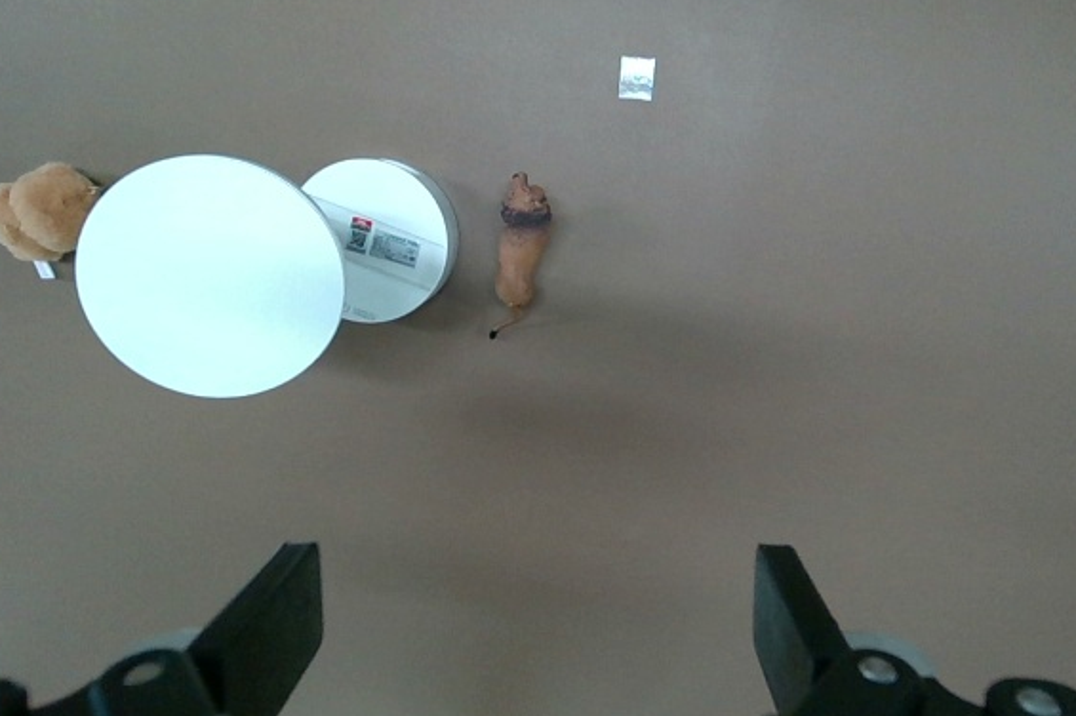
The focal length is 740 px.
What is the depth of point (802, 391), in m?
0.565
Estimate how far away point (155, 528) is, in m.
0.599
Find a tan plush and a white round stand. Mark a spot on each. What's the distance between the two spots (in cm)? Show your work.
Tan plush: pixel (37, 216), depth ≈ 51.3 cm
White round stand: pixel (393, 218), depth ≈ 52.1 cm
Difference across the image ≈ 24.9 cm
Depth difference = 52.1 - 51.3 = 0.8 cm
Distance = √(difference across the image² + depth difference²) = √(24.9² + 0.8²) = 24.9 cm
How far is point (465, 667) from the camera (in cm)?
61.2
